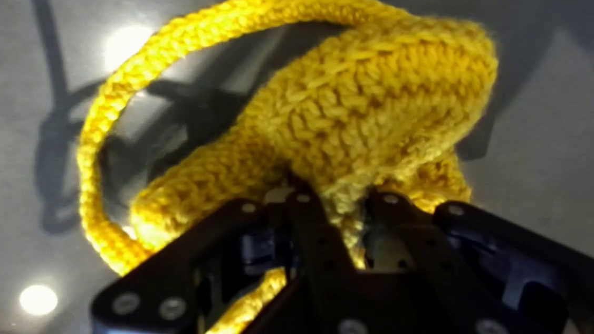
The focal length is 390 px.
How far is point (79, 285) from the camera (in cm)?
19.4
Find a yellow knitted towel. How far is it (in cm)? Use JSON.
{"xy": [358, 116], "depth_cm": 12.4}
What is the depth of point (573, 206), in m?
0.21
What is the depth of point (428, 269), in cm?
8.8
